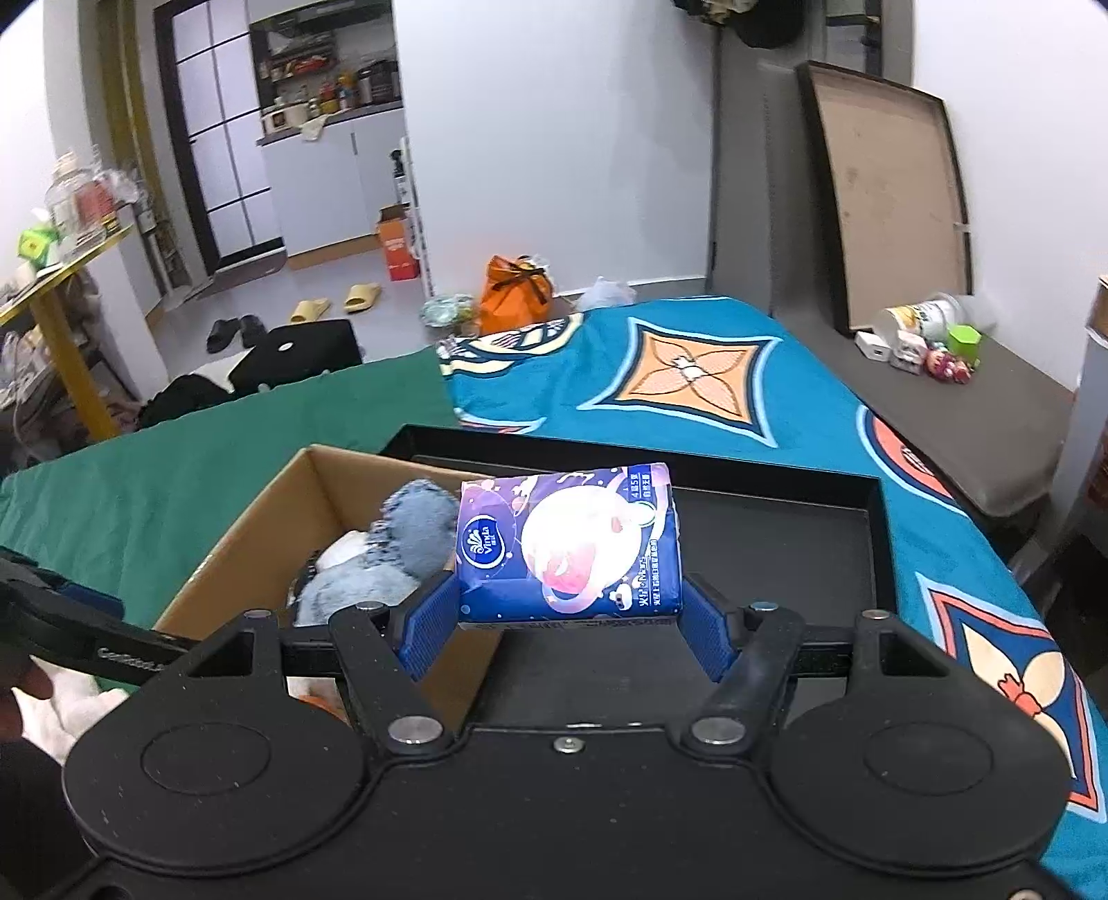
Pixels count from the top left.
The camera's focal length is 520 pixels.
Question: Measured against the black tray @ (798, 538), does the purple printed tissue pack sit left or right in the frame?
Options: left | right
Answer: left

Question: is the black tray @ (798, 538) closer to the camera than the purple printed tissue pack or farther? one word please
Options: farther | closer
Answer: farther

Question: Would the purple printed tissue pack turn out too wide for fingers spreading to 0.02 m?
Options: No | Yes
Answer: Yes

